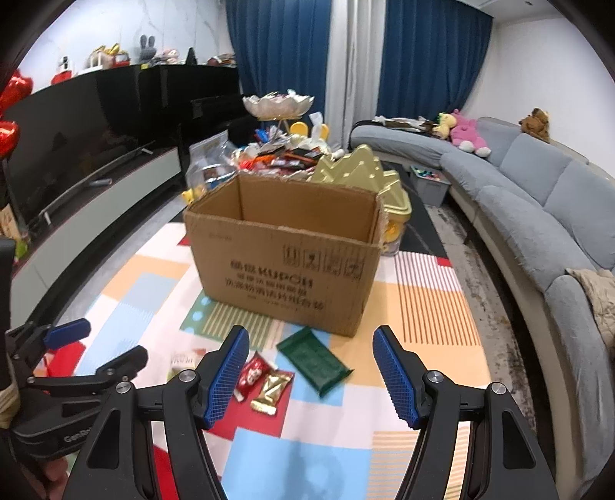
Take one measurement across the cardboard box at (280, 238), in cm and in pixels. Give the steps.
Physical span ≈ 20.3 cm
Edge pixels: (264, 314), (293, 180)
Apparent span = sqrt((293 - 264)^2 + (314 - 180)^2) = 137 px
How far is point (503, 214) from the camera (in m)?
0.770
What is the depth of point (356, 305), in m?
0.263
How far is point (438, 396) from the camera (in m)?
0.065
